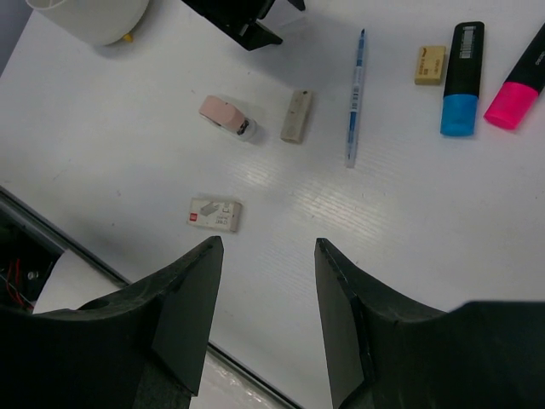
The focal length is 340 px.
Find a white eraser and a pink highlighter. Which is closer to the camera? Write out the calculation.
White eraser: pixel (218, 215), depth ≈ 34.7 cm
Pink highlighter: pixel (521, 89), depth ≈ 26.4 cm
Comparison: 26.4 < 34.7
Answer: pink highlighter
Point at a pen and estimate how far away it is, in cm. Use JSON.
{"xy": [358, 72], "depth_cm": 32.8}
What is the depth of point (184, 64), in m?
0.43
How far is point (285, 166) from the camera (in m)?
0.34
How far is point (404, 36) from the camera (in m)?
0.33
